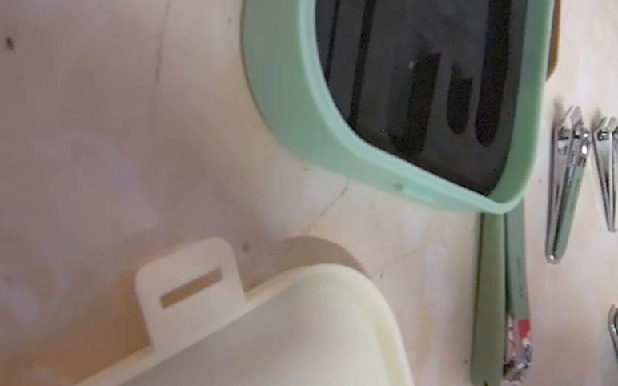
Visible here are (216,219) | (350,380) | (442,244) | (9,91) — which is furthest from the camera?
(442,244)

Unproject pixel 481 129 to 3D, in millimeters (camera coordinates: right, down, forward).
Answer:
(53, -18, 170)

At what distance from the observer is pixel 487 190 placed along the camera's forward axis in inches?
6.59

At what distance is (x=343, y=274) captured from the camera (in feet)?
0.45

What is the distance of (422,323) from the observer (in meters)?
0.17

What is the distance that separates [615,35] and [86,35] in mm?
278

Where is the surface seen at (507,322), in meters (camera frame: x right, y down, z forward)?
(0.067, 0.042, 0.183)

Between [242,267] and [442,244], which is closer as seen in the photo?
[242,267]

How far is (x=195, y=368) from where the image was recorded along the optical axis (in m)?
0.11

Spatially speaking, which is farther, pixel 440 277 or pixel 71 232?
pixel 440 277

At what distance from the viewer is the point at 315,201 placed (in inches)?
5.23

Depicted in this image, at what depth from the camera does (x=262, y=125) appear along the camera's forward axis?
121 mm

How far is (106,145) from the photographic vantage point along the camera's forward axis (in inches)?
3.79

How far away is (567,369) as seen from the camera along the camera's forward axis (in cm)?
24.8

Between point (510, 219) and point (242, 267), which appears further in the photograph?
point (510, 219)

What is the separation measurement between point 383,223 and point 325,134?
0.05m

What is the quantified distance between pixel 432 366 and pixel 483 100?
0.261ft

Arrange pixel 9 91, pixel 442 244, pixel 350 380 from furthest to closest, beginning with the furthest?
1. pixel 442 244
2. pixel 350 380
3. pixel 9 91

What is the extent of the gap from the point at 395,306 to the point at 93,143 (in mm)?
97

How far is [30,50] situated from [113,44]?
0.047 feet

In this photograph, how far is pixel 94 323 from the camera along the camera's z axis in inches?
3.69

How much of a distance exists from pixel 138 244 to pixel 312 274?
0.04 metres

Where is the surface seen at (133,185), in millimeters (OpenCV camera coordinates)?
(-33, -1, 100)
